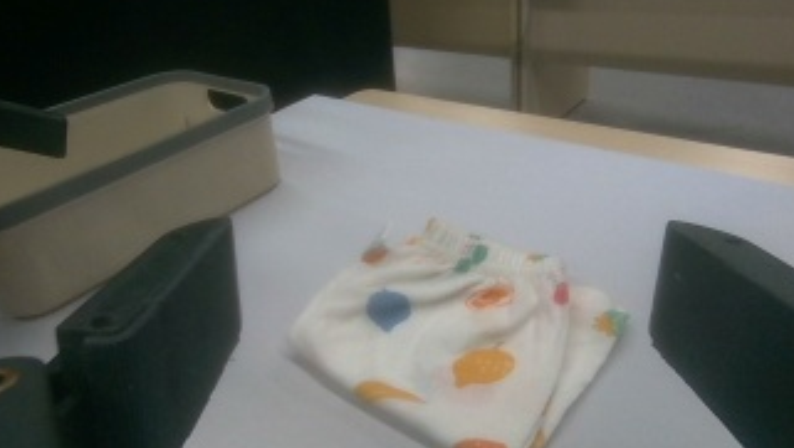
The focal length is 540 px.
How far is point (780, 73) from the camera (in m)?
1.385
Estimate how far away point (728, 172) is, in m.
0.484
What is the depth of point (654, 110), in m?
2.181
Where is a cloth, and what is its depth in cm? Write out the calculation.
Pixel: (451, 327)
Opposite edges: (360, 261), (566, 407)
Size in pixels = √((566 − 360)² + (407 − 261)²) = 252 px
Physical size ≈ 15.2 cm
Distance from the camera = focal length × physical size / size in pixels = 540 × 15.2 / 252 = 32.6 cm
